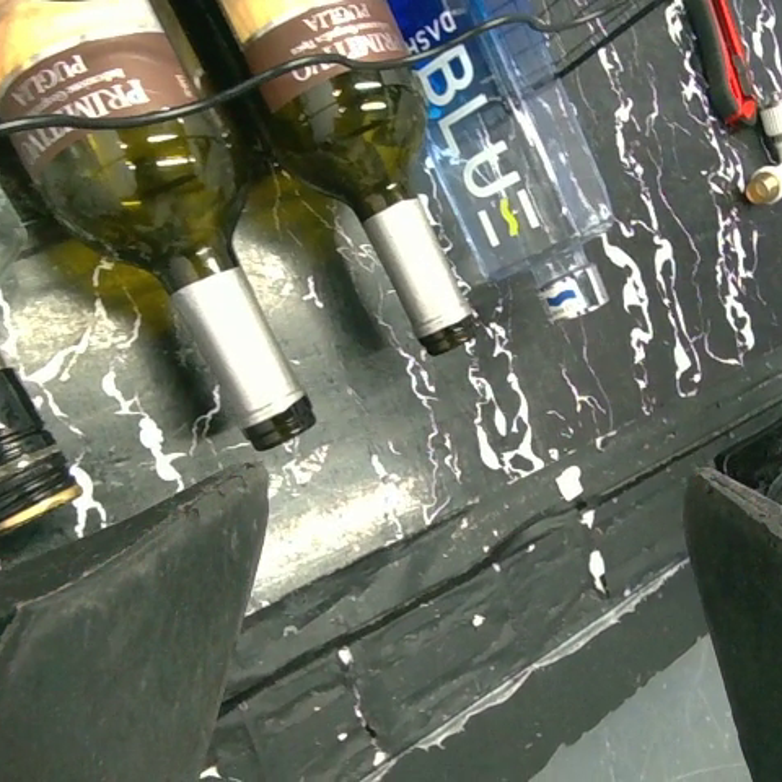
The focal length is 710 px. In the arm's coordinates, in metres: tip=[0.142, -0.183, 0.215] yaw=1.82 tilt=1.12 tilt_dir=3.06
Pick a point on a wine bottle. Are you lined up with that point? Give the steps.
Wine bottle: at (82, 57)
Going straight down, the gripper lands at: (222, 489)
Offset right in the image ≈ -0.073 m
Offset up in the image ≈ 0.137 m
Image right, in the arm's axes = (cos(yaw), sin(yaw)) = (cos(1.82), sin(1.82)) = (-0.247, 0.969)
Image up, in the arm's axes = (-sin(yaw), cos(yaw)) = (-0.969, -0.247)
Move = offset right × image right + offset up × image up = -0.073 × (-0.247, 0.969) + 0.137 × (-0.969, -0.247) = (-0.115, -0.105) m
New position = tip + move = (0.142, -0.183) + (-0.115, -0.105) = (0.027, -0.288) m
Length of the move = √((-0.115)² + (-0.105)²) = 0.156 m
Lined up (within 0.02 m)? 0.156 ≥ 0.02, so no
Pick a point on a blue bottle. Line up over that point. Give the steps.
Blue bottle: at (514, 163)
Going straight down, the gripper lands at: (222, 489)
Offset right in the image ≈ 0.106 m
Offset up in the image ≈ 0.155 m
Image right, in the arm's axes = (cos(yaw), sin(yaw)) = (cos(1.82), sin(1.82)) = (-0.247, 0.969)
Image up, in the arm's axes = (-sin(yaw), cos(yaw)) = (-0.969, -0.247)
Move = offset right × image right + offset up × image up = 0.106 × (-0.247, 0.969) + 0.155 × (-0.969, -0.247) = (-0.176, 0.064) m
New position = tip + move = (0.142, -0.183) + (-0.176, 0.064) = (-0.034, -0.119) m
Length of the move = √((-0.176)² + 0.064²) = 0.187 m
Lined up before moving (within 0.02 m)? 0.187 ≥ 0.02, so no
